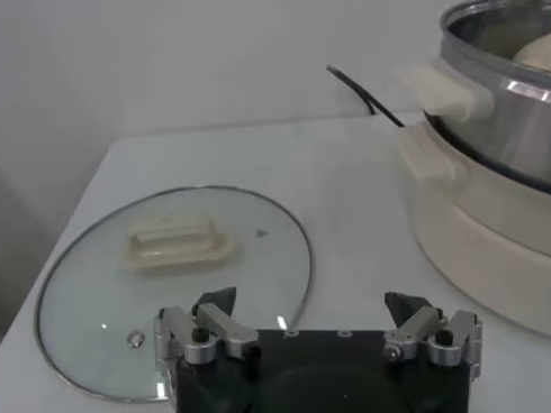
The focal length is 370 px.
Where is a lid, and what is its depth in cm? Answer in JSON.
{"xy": [101, 300], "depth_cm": 36.7}
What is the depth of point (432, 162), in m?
0.319
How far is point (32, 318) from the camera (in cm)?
35.9
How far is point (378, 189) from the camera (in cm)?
51.0
